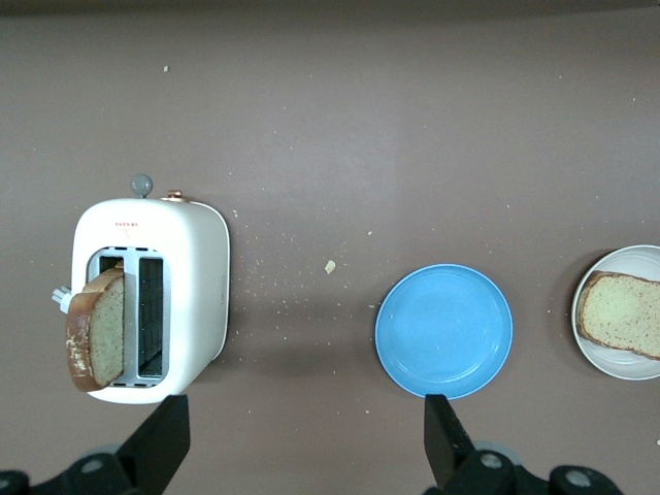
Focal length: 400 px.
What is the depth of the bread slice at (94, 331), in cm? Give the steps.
Actual size ≈ 10.4 cm
Edge pixels: (94, 278), (94, 390)
Apparent size = 390 − 278 = 112 px
Distance = focal length × actual size / apparent size = 400 × 10.4 / 112 = 37.1 cm
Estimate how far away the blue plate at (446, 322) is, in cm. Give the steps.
Actual size ≈ 19.6 cm
Edge pixels: (375, 331), (512, 331)
Apparent size = 512 − 375 = 137 px
Distance = focal length × actual size / apparent size = 400 × 19.6 / 137 = 57.2 cm
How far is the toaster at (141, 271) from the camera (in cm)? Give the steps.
Actual size ≈ 24.3 cm
Edge pixels: (135, 403), (146, 177)
Apparent size = √((146 − 135)² + (403 − 177)²) = 226 px
Distance = focal length × actual size / apparent size = 400 × 24.3 / 226 = 43.0 cm
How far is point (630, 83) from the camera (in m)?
0.57
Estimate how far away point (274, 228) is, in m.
0.57
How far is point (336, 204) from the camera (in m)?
0.57
